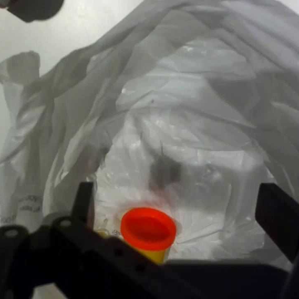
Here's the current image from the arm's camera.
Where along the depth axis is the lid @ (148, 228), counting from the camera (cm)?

28.2 cm.

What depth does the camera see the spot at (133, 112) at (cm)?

27.0 cm.

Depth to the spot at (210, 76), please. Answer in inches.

9.7 in.

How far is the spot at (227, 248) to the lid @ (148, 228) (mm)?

86 mm.

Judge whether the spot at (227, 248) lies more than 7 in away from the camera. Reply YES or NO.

YES.

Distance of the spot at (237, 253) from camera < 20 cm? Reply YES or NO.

NO.

